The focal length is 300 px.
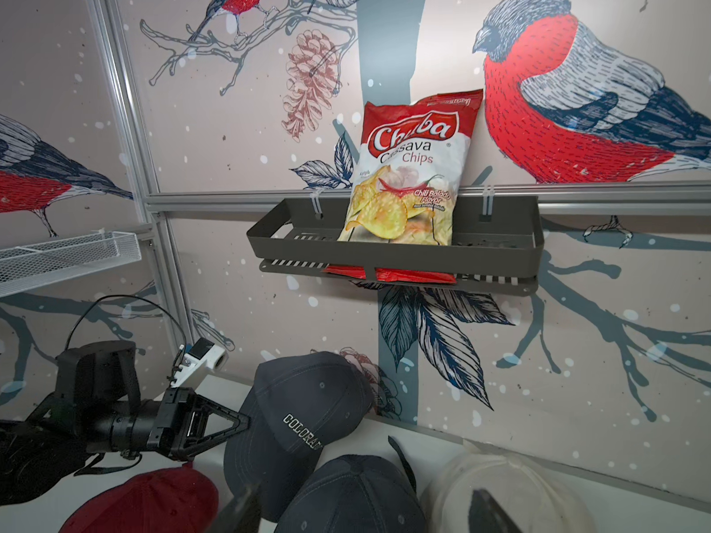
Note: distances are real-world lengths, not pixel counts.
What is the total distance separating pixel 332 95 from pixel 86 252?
1.817 ft

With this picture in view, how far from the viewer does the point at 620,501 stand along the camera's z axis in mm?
429

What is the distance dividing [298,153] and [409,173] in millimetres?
274

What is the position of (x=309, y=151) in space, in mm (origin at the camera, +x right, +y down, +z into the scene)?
(-85, -205, 573)

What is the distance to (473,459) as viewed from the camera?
407 mm

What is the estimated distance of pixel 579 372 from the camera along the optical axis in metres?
0.49

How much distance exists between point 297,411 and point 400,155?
1.201 feet

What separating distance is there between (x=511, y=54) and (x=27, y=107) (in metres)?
0.81

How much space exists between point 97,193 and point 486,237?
776 millimetres

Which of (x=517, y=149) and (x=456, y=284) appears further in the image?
(x=517, y=149)

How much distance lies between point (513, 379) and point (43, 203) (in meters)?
0.92

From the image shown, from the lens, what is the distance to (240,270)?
0.72 m

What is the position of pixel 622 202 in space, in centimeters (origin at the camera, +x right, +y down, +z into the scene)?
(33.4, -7.5, 35.7)

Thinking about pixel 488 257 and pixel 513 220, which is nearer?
pixel 488 257

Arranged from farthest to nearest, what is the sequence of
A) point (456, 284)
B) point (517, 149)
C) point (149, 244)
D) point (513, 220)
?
point (149, 244), point (517, 149), point (513, 220), point (456, 284)

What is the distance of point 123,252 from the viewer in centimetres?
64.5

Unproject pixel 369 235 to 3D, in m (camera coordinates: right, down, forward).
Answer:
(0.021, -0.039, 0.394)

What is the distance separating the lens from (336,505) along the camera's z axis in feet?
1.09

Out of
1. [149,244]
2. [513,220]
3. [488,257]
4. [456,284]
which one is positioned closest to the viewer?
[488,257]

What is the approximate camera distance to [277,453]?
431 mm

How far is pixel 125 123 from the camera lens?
2.207 feet

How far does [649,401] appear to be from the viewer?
0.45 meters

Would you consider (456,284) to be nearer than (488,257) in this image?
No
